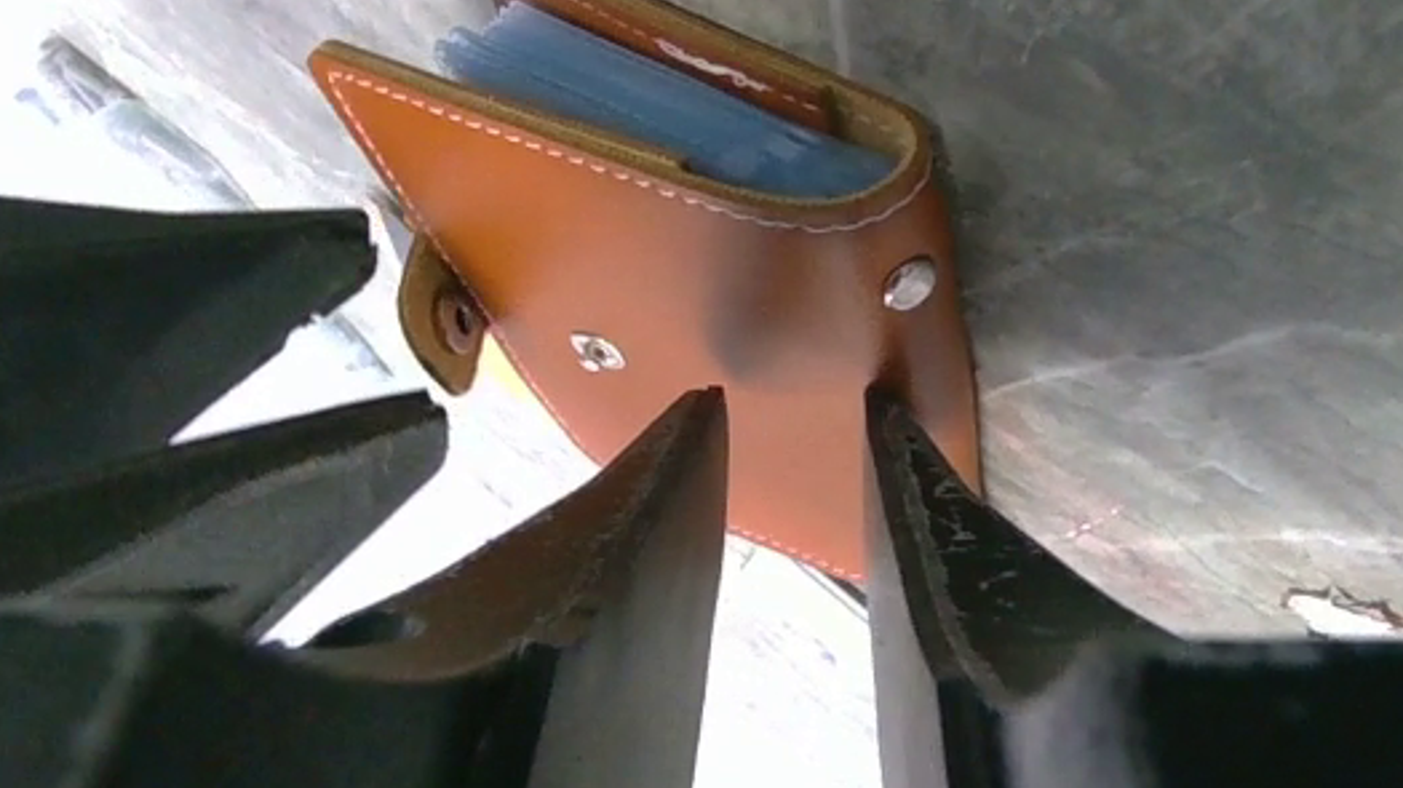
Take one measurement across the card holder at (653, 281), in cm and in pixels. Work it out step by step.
True size ≈ 8.9 cm
Opposite edges: (326, 98), (971, 384)
Apparent size = sqrt((971 - 326)^2 + (384 - 98)^2) = 706 px
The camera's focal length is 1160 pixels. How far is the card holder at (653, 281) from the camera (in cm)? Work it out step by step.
Distance = focal length * true size / apparent size = 1160 * 8.9 / 706 = 14.6 cm
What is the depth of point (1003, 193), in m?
0.117
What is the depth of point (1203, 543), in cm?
14.6
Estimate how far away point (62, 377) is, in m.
0.175
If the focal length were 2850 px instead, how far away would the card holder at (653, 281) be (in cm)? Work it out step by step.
Distance = focal length * true size / apparent size = 2850 * 8.9 / 706 = 35.9 cm
